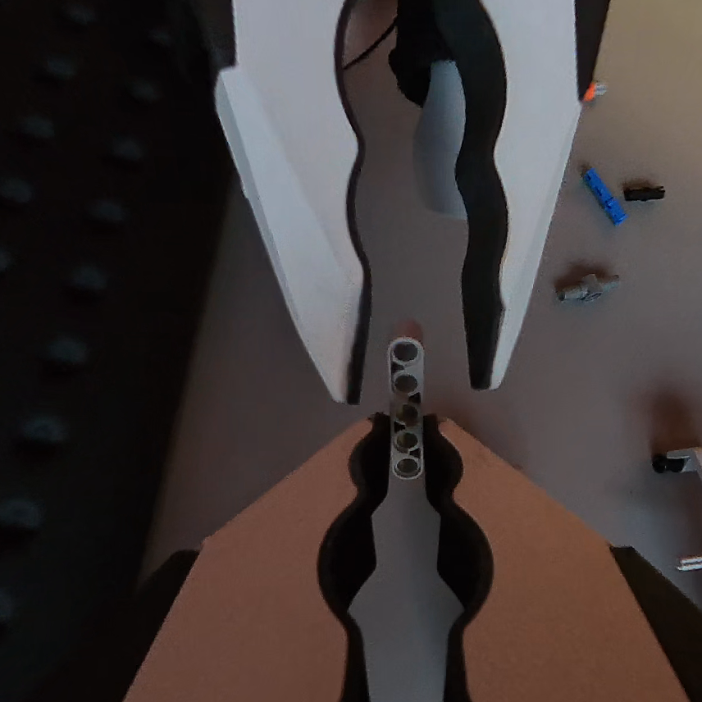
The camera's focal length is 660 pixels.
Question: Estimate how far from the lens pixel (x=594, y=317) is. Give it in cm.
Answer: 24.5 centimeters or so.

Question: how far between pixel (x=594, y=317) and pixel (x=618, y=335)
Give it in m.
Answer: They're about 0.011 meters apart.

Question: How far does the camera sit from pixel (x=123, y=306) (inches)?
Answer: It's about 7.5 inches away.

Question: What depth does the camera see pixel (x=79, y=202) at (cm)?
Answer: Roughly 20.2 centimeters from the viewpoint.

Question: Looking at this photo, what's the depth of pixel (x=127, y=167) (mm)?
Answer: Somewhere near 210 millimeters.

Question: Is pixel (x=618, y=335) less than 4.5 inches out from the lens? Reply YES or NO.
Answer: NO

